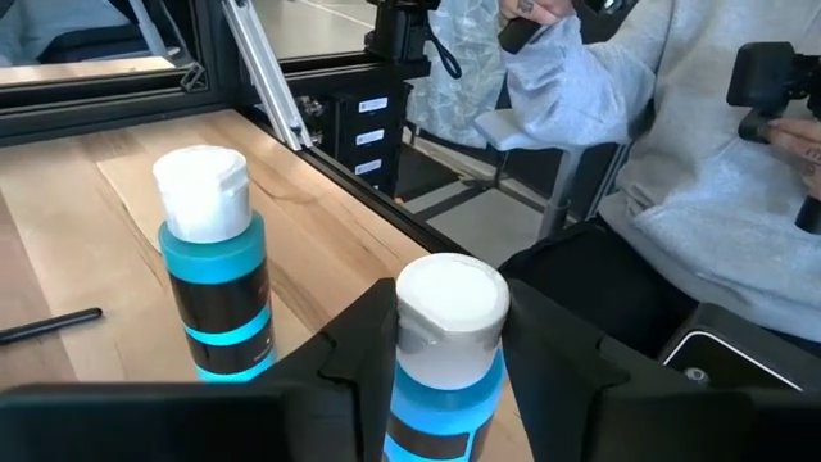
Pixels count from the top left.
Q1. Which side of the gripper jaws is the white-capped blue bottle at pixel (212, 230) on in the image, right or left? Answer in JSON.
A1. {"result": "left"}

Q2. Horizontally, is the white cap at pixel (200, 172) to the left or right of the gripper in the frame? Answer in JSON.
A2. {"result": "left"}

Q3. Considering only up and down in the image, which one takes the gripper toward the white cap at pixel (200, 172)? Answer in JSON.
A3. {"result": "up"}

